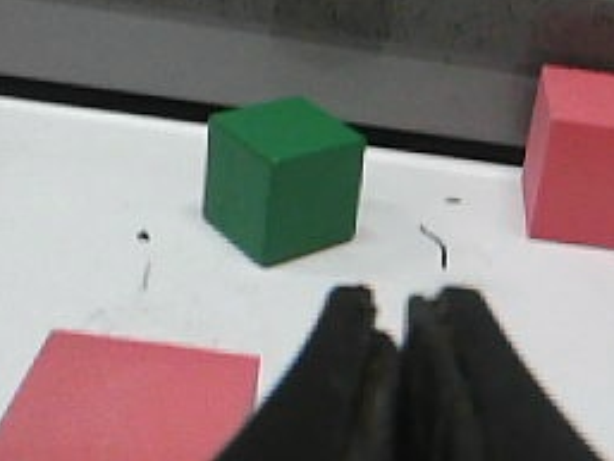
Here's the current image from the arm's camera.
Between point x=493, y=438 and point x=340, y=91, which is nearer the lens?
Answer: The closer one is point x=493, y=438.
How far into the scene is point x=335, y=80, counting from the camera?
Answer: Close to 580 millimetres.
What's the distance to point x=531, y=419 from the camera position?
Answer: The depth is 95 millimetres.
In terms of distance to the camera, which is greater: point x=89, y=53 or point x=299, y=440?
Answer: Point x=89, y=53, by depth.
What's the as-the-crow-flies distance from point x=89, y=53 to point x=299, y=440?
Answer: Best guess: 520 millimetres.
